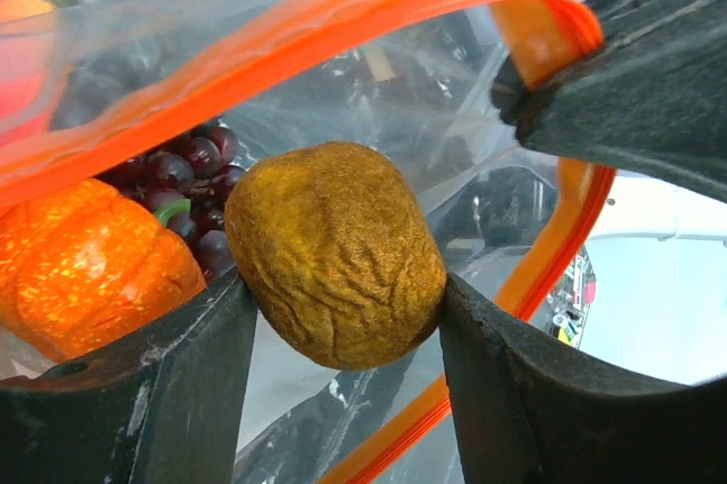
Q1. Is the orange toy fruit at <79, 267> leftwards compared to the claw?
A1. yes

